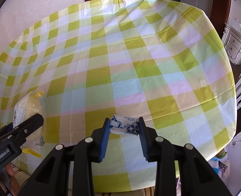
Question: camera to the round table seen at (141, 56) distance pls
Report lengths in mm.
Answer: Approximately 244 millimetres.

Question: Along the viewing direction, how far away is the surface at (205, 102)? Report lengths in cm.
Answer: The camera is 16 centimetres from the surface at (205, 102).

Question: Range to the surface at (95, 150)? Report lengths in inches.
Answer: Around 3 inches.

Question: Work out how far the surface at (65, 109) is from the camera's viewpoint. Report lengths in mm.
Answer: It's 182 millimetres away.

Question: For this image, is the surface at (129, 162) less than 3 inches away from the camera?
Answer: no

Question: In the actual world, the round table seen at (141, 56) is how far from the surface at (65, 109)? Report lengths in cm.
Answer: That's roughly 22 centimetres.

